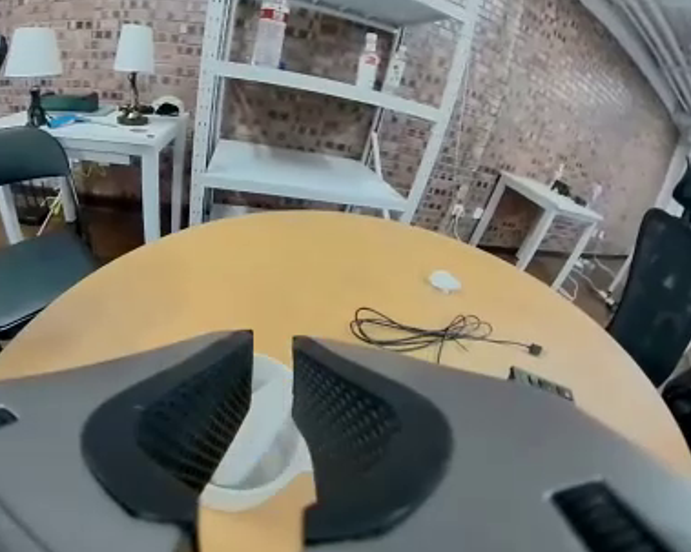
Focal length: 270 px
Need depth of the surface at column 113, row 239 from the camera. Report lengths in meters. 1.287 meters.
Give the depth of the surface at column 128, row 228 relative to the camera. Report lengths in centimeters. 139.2 centimeters.
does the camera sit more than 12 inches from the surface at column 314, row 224 Yes.
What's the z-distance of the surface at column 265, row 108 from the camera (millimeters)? 1268 millimeters.
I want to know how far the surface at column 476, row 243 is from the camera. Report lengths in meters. 2.310 meters.
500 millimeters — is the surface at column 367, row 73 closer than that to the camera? No.
